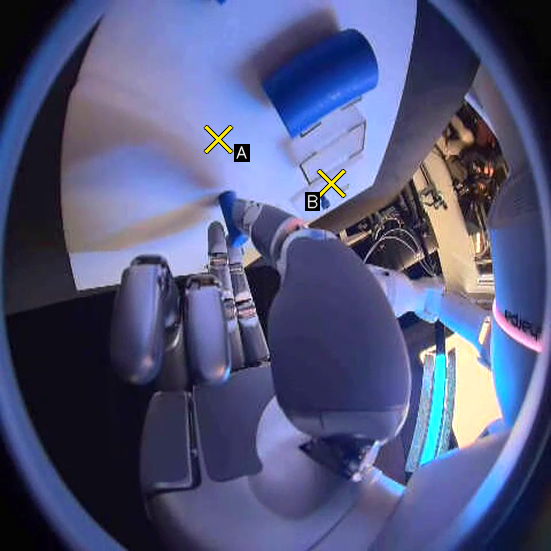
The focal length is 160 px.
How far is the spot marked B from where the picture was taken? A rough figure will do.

Approximately 20 cm

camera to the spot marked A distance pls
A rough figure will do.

Approximately 9 cm

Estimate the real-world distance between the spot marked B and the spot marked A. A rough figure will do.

Approximately 17 cm

